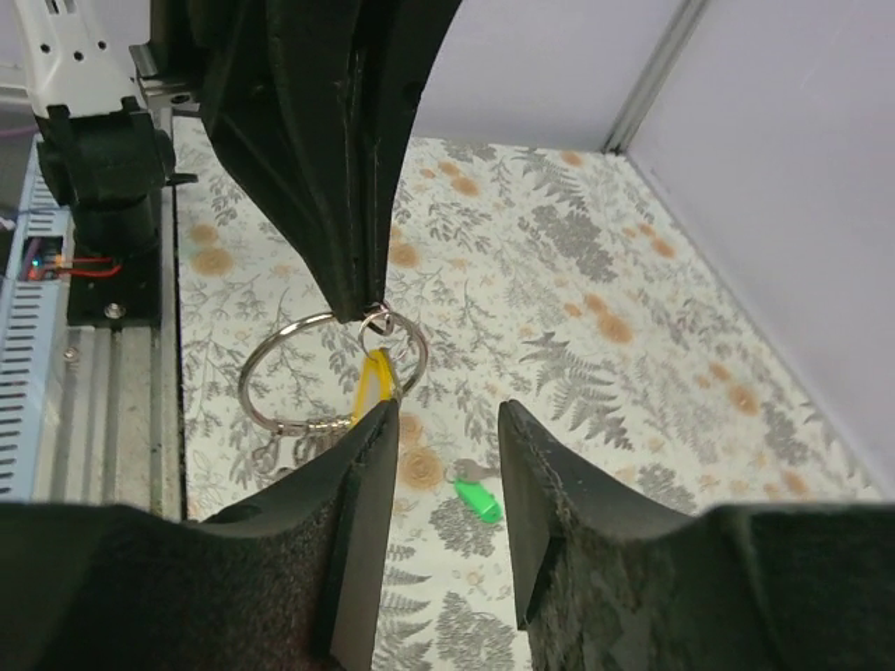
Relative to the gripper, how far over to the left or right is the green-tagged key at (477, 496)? Roughly 0.8 in to the right for the green-tagged key at (477, 496).
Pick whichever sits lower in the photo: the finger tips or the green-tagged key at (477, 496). The green-tagged key at (477, 496) is lower in the photo.
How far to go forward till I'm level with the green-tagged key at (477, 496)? 4.5 in along the approach axis.
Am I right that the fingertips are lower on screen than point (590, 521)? No.
